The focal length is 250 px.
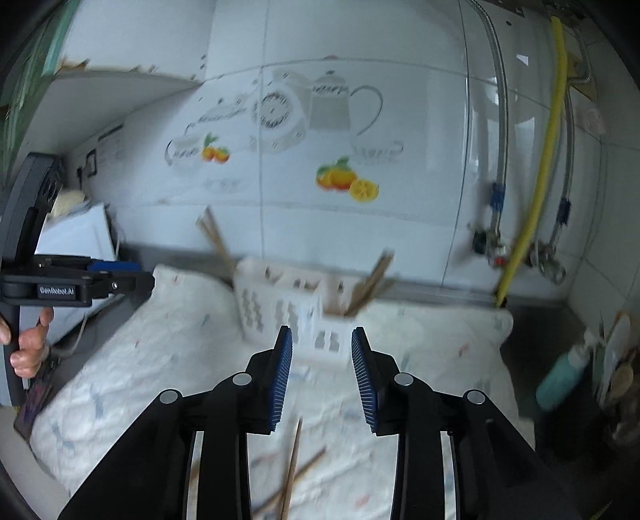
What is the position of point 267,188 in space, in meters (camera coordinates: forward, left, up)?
(0.396, 0.088, 0.142)

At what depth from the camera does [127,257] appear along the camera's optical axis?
56.1cm

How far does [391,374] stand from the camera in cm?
8.4

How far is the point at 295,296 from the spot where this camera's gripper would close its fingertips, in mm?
195

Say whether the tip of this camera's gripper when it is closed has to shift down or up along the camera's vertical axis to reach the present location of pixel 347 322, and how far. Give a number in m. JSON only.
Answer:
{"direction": "down", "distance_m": 0.030}

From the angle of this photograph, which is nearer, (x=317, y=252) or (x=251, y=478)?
(x=251, y=478)

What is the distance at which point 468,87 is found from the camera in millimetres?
239

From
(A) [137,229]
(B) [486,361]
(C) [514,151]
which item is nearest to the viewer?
(C) [514,151]

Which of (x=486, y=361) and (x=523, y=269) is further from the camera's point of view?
(x=486, y=361)

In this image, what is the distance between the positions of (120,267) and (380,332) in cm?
40.2

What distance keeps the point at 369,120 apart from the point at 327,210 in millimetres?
160

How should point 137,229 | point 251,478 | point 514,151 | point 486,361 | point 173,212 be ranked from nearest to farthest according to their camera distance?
point 251,478, point 514,151, point 486,361, point 173,212, point 137,229

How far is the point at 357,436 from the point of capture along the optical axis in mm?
265

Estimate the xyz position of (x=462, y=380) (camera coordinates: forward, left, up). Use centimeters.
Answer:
(33.3, -24.0, -18.1)

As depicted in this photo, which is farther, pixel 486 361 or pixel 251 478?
pixel 486 361

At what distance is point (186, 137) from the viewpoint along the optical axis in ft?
1.246

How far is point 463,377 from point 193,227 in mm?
594

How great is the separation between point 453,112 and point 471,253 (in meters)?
0.231

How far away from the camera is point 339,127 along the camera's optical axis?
1.062 feet

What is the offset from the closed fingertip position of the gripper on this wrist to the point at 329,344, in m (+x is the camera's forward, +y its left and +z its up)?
(0.217, -0.013, -0.068)

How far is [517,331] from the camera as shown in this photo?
1.185 feet

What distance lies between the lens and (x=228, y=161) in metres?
0.388

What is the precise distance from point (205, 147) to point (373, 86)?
0.312 meters

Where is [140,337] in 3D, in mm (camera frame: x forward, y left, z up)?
(387, 360, -132)

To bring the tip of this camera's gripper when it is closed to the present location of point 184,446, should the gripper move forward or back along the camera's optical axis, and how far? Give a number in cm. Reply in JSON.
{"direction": "back", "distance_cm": 7.8}

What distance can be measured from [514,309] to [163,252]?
765 millimetres

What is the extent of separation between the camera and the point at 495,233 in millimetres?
297
